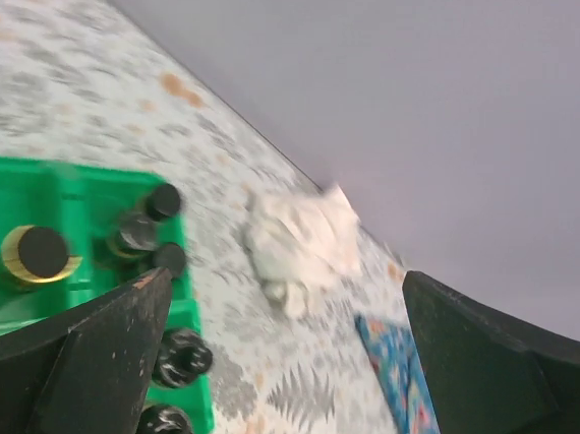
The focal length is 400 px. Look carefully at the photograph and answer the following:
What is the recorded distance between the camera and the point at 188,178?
1.941ft

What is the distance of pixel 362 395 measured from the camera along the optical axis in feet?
2.393

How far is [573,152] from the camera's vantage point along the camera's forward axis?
25.14 inches

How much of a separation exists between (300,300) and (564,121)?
484 mm

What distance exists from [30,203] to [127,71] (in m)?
0.244

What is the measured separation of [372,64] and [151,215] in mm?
392

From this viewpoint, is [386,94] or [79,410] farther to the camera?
[386,94]

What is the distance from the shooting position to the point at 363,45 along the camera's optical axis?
0.578 m

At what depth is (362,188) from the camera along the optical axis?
817 millimetres

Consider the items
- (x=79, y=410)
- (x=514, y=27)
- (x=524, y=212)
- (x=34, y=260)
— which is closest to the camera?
(x=79, y=410)

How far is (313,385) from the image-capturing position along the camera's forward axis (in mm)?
650

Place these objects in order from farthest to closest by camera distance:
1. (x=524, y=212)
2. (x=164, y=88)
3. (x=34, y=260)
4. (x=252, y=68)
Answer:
1. (x=524, y=212)
2. (x=252, y=68)
3. (x=164, y=88)
4. (x=34, y=260)

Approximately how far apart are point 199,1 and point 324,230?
393 mm

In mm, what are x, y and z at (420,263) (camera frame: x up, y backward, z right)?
(-117, -990, 326)

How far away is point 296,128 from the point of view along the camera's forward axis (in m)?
0.728

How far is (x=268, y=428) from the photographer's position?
566mm

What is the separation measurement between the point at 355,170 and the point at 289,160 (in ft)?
0.432

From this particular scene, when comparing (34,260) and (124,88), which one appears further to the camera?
(124,88)

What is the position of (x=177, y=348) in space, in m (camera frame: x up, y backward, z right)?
(-0.125, -0.376, -0.107)

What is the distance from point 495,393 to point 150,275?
10.5cm

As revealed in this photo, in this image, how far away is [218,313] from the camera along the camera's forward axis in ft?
1.846

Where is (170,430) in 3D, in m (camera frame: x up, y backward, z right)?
(-0.191, -0.348, -0.107)
